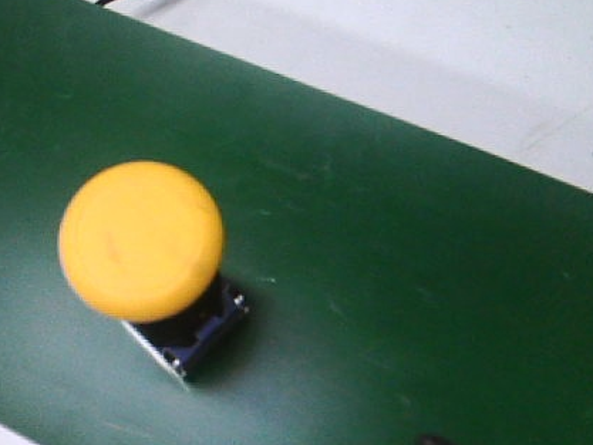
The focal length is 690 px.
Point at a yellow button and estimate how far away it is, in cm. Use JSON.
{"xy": [140, 245], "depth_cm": 14.2}
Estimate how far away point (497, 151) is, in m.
0.290
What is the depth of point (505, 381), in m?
0.202
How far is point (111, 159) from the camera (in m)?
0.233
